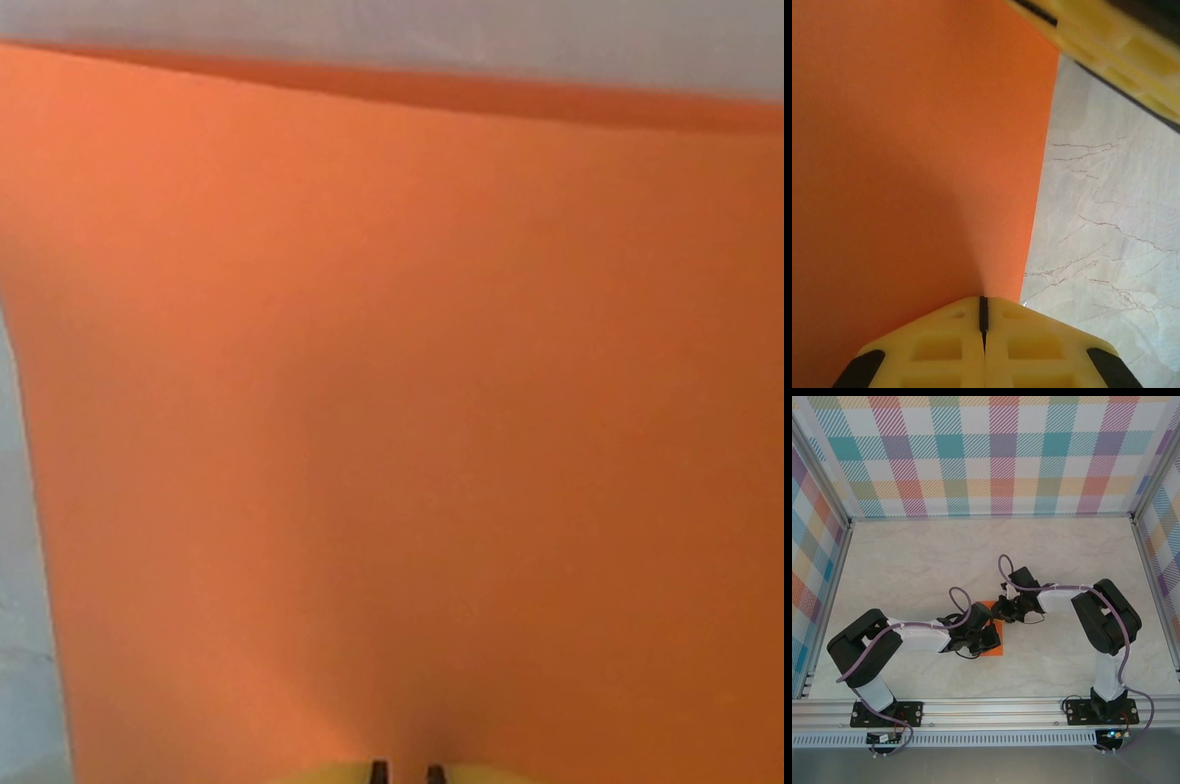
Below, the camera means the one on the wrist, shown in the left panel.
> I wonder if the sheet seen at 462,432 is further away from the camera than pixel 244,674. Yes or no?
no
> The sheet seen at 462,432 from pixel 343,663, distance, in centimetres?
3 cm
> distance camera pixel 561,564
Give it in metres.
0.07 m
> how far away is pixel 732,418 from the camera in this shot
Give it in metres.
0.06 m
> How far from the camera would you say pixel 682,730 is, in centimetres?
7 cm
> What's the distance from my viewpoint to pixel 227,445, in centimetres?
10 cm
